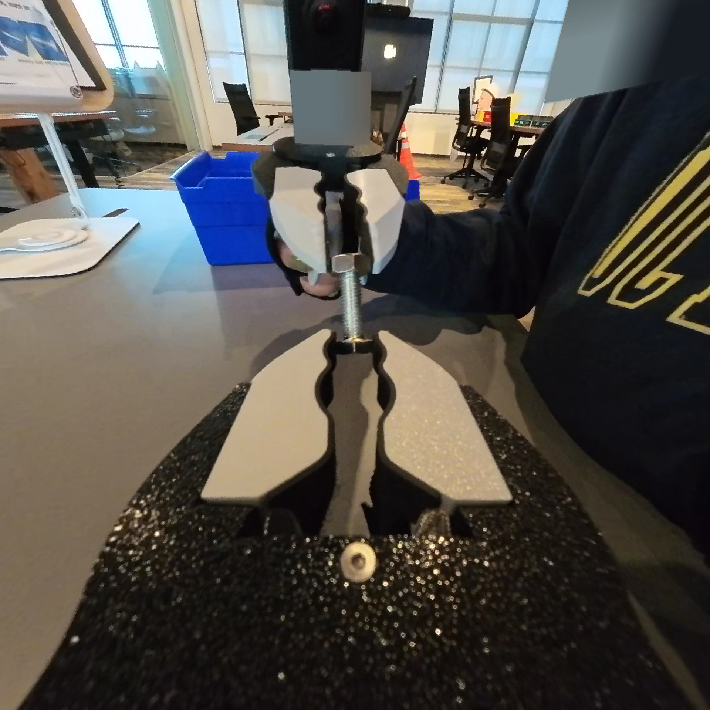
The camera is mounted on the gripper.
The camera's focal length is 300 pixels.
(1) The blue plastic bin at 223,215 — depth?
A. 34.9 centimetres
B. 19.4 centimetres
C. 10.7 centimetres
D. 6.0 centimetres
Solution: A.
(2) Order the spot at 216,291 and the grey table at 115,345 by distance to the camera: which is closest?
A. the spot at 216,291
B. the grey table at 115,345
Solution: B.
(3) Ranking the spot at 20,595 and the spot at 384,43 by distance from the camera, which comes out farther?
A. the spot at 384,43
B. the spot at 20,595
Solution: A.
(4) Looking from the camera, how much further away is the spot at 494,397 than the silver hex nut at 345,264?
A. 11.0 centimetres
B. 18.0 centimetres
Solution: A.
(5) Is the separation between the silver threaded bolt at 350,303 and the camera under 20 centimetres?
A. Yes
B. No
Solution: A.
